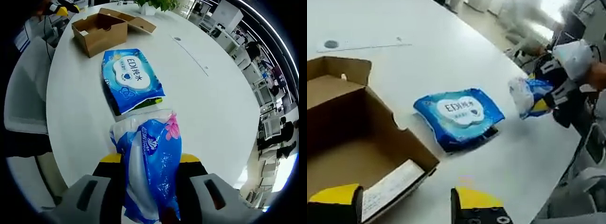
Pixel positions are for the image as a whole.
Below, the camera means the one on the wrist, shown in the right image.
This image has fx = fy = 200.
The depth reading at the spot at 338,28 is 19.1 inches.
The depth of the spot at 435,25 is 30.0 inches.
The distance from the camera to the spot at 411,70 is 19.2 inches.
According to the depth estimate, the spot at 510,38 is 89.5 inches from the camera.
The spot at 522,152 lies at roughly 18.1 inches from the camera.
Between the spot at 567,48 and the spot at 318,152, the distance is 19.3 inches.
